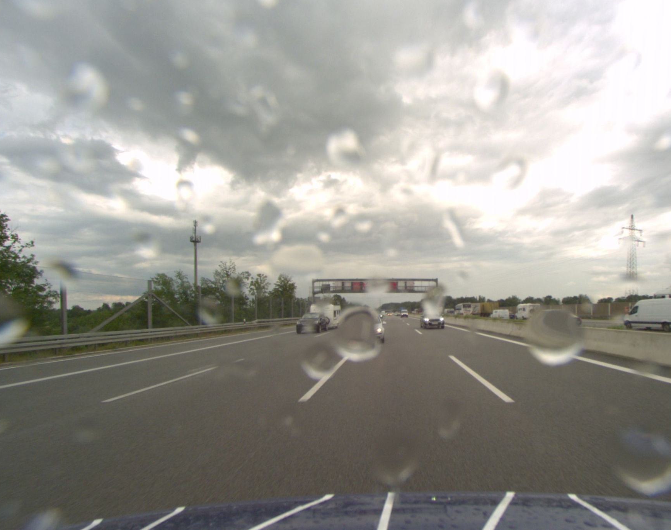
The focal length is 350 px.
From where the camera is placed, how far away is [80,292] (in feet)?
65.3

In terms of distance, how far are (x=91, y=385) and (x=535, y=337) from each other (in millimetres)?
16462

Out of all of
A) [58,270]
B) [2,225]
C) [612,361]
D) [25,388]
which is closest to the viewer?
[612,361]

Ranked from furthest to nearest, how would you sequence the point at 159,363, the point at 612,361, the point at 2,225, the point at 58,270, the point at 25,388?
the point at 2,225 → the point at 58,270 → the point at 159,363 → the point at 25,388 → the point at 612,361

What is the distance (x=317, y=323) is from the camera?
29.0 m

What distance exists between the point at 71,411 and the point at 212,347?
42.5 feet

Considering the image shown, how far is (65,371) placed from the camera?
12.8m

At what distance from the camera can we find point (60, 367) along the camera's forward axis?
548 inches

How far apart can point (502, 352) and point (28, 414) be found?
12.9 meters

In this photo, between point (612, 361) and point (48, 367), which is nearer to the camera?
point (612, 361)

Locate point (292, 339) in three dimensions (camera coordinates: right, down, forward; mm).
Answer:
(-2591, 4861, 22908)

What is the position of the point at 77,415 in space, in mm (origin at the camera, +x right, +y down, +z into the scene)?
(-4498, 2708, 6763)

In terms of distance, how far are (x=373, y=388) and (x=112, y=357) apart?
46.2ft

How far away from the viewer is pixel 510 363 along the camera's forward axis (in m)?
9.50

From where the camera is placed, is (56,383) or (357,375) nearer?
(357,375)

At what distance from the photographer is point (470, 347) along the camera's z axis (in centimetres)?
1382

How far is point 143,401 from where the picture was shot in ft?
24.8

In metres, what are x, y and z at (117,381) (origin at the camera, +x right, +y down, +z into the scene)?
(-5.76, 3.20, 10.25)

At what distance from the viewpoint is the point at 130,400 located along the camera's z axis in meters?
7.66

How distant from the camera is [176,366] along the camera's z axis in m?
12.8

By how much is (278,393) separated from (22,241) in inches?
1564

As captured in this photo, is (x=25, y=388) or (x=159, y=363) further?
(x=159, y=363)

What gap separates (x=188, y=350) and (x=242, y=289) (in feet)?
205
